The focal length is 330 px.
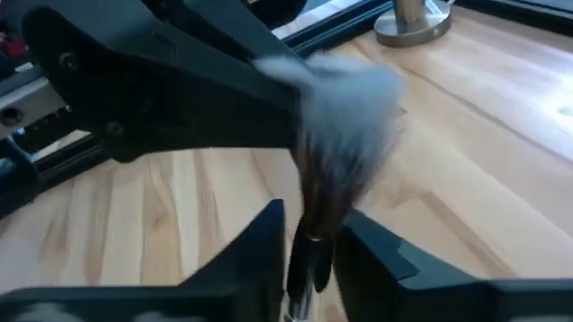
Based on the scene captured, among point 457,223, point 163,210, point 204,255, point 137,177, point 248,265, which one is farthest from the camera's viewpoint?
point 137,177

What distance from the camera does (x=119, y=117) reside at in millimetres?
104

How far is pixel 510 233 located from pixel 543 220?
24 millimetres

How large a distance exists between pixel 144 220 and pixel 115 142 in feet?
0.94

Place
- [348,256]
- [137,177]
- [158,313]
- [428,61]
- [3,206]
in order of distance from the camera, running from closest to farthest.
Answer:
1. [158,313]
2. [348,256]
3. [3,206]
4. [428,61]
5. [137,177]

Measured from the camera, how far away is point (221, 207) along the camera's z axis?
33.8 cm

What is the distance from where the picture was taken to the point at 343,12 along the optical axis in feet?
1.77

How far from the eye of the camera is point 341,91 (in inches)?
2.83

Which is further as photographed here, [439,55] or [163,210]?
[439,55]

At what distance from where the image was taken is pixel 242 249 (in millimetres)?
71

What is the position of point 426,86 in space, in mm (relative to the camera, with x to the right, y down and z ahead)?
(154, -82, 366)

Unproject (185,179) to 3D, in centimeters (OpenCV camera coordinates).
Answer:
(-12.1, 2.2, 39.3)

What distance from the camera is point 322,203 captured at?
7.7cm

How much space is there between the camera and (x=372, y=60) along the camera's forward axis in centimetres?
44.2

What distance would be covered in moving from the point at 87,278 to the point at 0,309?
35.8 cm

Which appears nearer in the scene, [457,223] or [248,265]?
[248,265]

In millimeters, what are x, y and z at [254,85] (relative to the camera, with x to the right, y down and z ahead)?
(-7, -18, 76)

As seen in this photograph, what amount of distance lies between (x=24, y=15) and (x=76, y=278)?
334mm

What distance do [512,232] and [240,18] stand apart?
0.23 metres

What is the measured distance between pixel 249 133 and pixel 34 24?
0.06 meters

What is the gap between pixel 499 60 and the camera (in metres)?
0.36

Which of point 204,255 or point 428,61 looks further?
point 428,61

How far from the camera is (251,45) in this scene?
0.08 metres
